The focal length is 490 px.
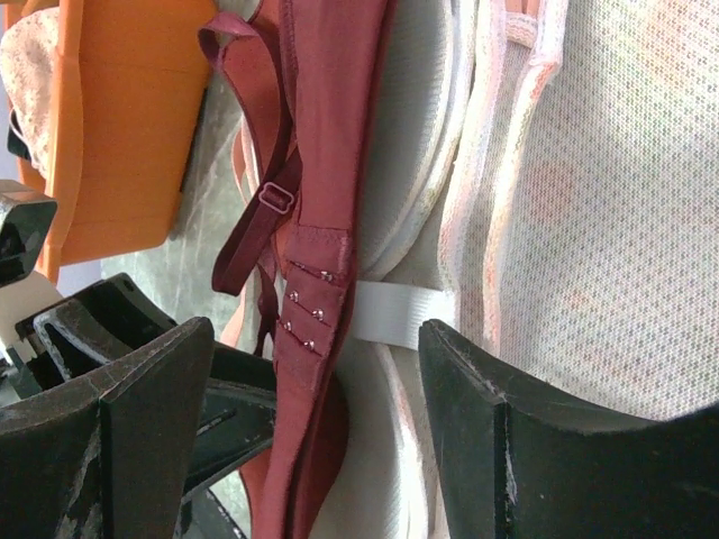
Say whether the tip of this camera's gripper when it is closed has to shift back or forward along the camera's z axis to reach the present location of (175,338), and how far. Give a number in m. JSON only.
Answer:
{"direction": "back", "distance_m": 0.030}

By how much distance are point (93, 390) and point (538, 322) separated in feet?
0.44

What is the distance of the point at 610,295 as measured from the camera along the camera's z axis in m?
0.15

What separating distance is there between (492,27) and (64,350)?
19.6 cm

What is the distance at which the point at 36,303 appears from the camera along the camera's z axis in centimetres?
21.9

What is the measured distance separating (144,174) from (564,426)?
1.213 ft

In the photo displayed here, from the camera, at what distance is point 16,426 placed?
0.07 metres

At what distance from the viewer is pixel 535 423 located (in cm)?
6.8

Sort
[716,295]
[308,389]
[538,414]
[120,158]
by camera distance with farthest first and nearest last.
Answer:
[120,158] > [308,389] > [716,295] > [538,414]

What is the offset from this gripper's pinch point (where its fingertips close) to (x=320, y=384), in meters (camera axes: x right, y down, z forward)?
(-0.001, 0.023, 0.024)

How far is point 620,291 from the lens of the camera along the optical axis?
0.478 ft

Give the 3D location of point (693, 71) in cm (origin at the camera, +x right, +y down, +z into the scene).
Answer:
(8.7, -5.2, 13.0)

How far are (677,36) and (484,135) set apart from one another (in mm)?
54

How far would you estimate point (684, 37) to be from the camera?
0.431 feet

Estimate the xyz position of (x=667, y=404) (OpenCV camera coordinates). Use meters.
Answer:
(0.084, 0.037, 0.137)

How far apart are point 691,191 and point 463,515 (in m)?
0.10

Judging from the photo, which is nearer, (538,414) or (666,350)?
(538,414)

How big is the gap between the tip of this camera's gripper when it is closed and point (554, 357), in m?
0.08

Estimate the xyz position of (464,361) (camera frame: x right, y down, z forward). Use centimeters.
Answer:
(2.2, 1.9, 10.5)

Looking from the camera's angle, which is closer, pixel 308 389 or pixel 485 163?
pixel 485 163

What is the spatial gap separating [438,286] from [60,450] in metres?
0.12

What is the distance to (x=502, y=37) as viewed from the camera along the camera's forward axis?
0.14m

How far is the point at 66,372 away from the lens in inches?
7.57

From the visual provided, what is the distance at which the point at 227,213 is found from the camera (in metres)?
0.35

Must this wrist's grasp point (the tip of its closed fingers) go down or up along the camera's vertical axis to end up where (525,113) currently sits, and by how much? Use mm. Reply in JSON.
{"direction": "up", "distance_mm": 65}

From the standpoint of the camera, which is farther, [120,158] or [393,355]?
[120,158]

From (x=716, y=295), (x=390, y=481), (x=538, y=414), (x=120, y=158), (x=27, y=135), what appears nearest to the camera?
(x=538, y=414)
